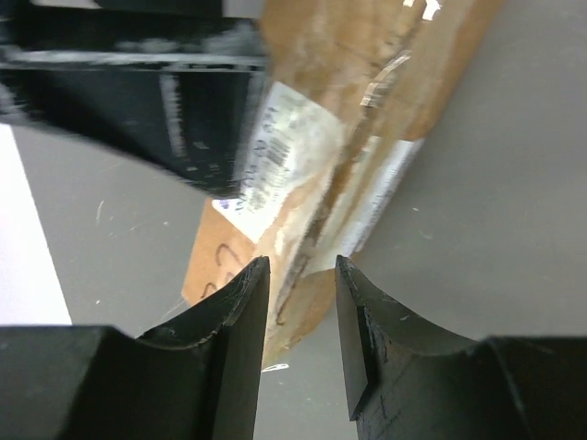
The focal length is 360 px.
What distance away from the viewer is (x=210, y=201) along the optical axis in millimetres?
198

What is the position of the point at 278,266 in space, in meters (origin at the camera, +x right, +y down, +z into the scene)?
(-0.007, 0.023, 0.176)

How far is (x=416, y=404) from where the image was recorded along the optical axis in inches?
1.87

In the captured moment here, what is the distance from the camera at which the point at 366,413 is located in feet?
0.216

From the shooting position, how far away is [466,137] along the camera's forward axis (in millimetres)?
182

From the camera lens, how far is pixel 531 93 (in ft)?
0.532

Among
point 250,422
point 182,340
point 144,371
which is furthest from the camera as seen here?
point 250,422

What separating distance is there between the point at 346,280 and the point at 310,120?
0.235 ft

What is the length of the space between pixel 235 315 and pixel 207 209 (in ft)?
0.404

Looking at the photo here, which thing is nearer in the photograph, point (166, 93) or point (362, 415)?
point (362, 415)

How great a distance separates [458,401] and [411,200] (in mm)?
181

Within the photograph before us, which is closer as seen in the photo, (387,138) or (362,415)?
(362,415)

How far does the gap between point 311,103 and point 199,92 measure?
61 millimetres

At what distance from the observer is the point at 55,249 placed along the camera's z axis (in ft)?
1.799

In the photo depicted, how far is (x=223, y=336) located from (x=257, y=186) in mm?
111

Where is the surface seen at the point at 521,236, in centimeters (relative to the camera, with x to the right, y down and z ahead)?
(11.3, 0.8, 17.6)

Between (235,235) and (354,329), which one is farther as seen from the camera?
(235,235)

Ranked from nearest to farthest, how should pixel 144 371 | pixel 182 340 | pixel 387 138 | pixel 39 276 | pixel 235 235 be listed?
pixel 144 371 → pixel 182 340 → pixel 387 138 → pixel 235 235 → pixel 39 276

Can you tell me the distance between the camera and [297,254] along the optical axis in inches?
6.57

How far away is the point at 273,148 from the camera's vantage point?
0.544 feet

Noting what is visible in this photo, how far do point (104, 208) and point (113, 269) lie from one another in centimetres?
7.7

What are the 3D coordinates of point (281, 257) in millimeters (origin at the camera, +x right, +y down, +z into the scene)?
(-6, 18, 174)

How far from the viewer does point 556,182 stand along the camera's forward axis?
163mm
